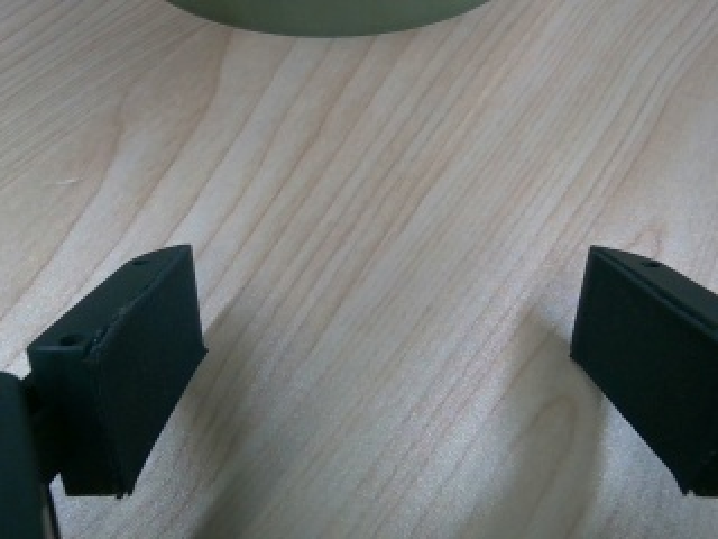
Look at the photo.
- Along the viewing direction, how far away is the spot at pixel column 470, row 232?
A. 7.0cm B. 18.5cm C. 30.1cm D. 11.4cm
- D.
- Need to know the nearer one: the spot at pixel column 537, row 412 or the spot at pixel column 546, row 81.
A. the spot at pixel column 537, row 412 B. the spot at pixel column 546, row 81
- A.
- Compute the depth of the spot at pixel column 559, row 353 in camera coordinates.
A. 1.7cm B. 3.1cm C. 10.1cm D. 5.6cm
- C.
